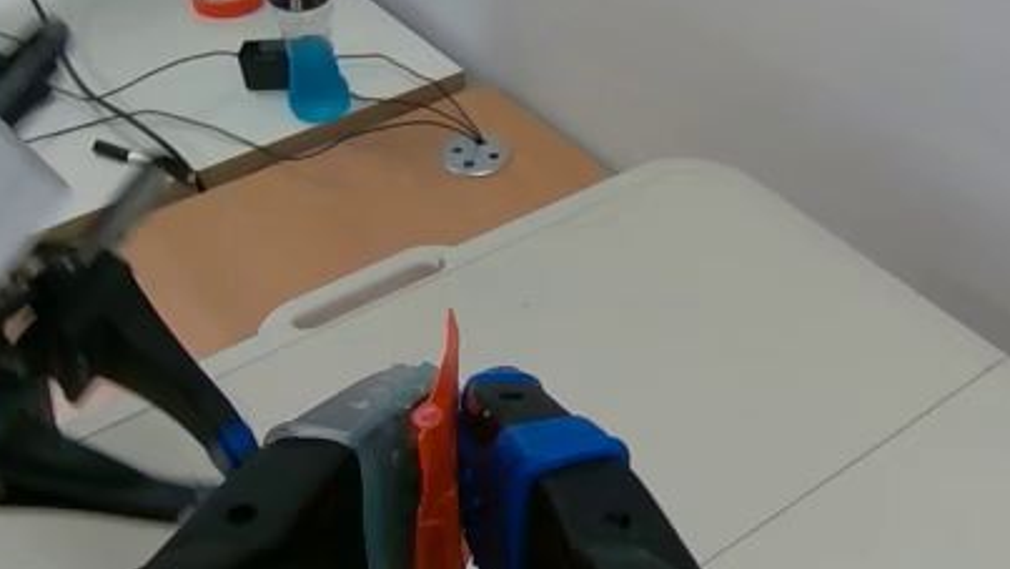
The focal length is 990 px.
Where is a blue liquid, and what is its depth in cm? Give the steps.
Position in the image: (319, 93)
Edge pixels: (319, 36), (319, 121)
Apparent span = 121 − 36 = 85 px
True span ≈ 9.2 cm
Depth = focal length × true span ÷ apparent span = 990 × 9.2 ÷ 85 = 107.2 cm
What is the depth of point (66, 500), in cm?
27.9
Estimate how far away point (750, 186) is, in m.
0.69
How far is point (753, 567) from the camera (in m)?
0.49
